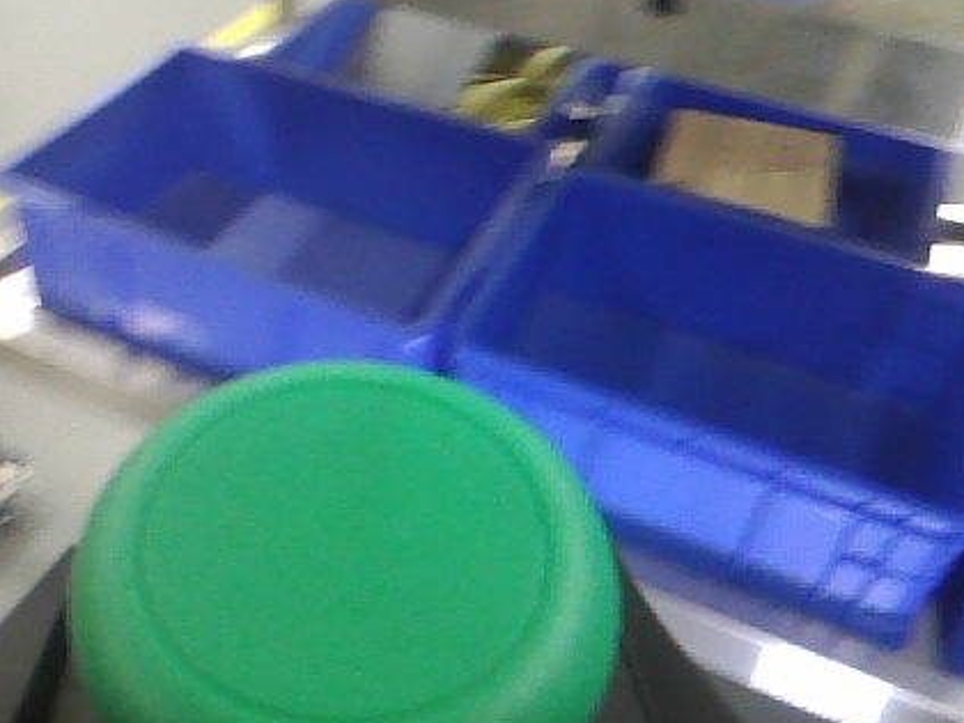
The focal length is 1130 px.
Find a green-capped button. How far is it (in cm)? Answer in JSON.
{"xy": [347, 609], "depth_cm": 8.0}
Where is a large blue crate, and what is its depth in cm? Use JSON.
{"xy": [774, 402], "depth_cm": 110.4}
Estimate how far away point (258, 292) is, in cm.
96.9
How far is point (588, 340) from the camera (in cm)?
117.1
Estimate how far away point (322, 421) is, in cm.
9.3
